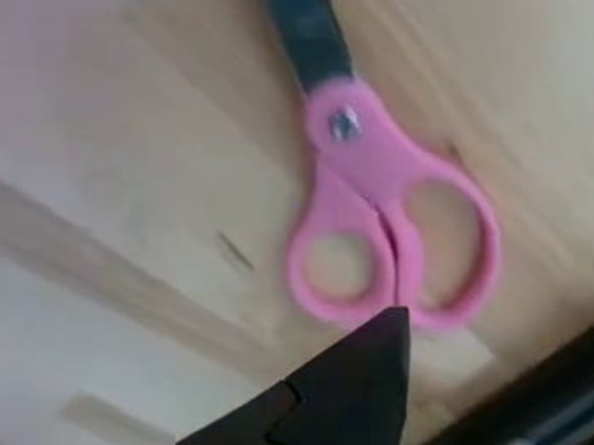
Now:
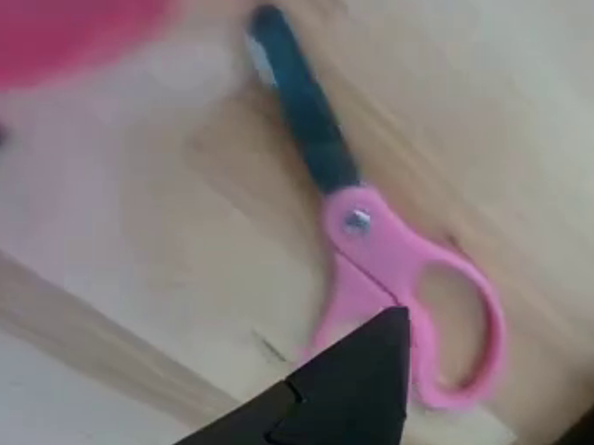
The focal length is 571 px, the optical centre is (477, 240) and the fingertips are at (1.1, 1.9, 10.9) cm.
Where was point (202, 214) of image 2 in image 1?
[155, 97]
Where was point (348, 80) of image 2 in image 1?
out of view
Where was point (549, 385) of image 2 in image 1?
[536, 307]
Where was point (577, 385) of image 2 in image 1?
[566, 310]
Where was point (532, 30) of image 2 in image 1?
out of view
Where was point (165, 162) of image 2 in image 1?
[105, 29]
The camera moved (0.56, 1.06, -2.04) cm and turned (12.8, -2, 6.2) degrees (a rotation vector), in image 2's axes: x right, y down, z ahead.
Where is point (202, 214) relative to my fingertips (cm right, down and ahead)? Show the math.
In image 1: (155, 97)
Lens distortion: small
With the camera's turn undone = (155, 97) rotated by (-12.8, 2, -6.2) degrees = (182, 261)
Disparity in y = 261 − 214 = 47 px
Pixels from centre = 261 − 240 = 21 px
Depth = (focal length × move down − pixels from centre × move ahead) ÷ disparity = (571 × 1.06 − 21 × (-2.04)) ÷ 47 = (605.26 − (-42.84)) ÷ 47 = 648.1 ÷ 47 = 13.8 cm
Right of the camera = (x − centre x) × depth ÷ focal length = (202 − 477) × 13.8 ÷ 571 = -6.6 cm
Down from the camera = (y − centre y) × depth ÷ focal length = (214 − 240) × 13.8 ÷ 571 = -0.6 cm
Offset = (right, down, depth) − fingertips = (-6.6, -0.6, 13.8) − (1.1, 1.9, 10.9) = (-7.7, -2.5, 2.9) cm
Would closing now pinch that exact spot? no
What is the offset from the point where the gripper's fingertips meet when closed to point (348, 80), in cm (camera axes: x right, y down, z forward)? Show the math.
In image 1: out of view, so can't triangulate
Depth ≈ 14.3 cm
Right of the camera = (x − centre x) × depth ÷ focal length = (348 − 477) × 14.3 ÷ 571 = -3.2 cm
Down from the camera = (y − centre y) × depth ÷ focal length = (80 − 240) × 14.3 ÷ 571 = -4.0 cm
Offset = (right, down, depth) − fingertips = (-3.2, -4.0, 14.3) − (1.1, 1.9, 10.9) = (-4.3, -5.9, 3.4) cm
Would closing now pinch that exact spot? no
